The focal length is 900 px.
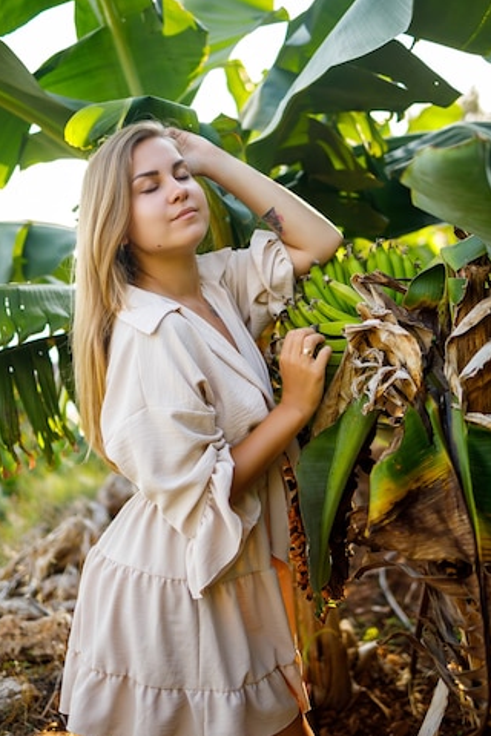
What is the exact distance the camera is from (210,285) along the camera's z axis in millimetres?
2402

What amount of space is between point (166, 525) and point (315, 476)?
391mm

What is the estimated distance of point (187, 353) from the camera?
6.81 ft

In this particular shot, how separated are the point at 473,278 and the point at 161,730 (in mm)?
1237

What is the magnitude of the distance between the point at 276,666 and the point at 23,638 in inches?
76.2

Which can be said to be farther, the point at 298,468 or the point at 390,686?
the point at 390,686

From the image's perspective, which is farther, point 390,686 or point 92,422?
point 390,686

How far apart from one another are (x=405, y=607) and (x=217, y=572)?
2.54 meters

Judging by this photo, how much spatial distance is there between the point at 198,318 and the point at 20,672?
6.68ft

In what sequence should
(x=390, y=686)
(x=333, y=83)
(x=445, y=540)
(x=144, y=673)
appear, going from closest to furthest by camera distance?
(x=445, y=540) → (x=144, y=673) → (x=333, y=83) → (x=390, y=686)

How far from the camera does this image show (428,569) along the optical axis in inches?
74.4

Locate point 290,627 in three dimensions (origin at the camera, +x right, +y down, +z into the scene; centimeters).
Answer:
(11, 64, 225)

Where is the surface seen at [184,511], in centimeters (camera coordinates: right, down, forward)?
(-13, 32, 201)

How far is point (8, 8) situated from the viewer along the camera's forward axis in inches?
132

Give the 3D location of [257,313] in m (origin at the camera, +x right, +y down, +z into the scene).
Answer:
(0.03, -0.15, 2.43)

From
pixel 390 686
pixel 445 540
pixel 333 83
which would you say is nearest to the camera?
pixel 445 540

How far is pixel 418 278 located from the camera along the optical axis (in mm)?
1908

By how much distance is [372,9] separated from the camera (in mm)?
2332

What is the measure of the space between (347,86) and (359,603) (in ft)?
8.50

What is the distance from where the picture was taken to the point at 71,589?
14.3 ft

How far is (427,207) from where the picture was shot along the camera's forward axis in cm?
160

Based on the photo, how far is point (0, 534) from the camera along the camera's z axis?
6519 millimetres

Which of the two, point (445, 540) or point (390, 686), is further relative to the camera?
point (390, 686)
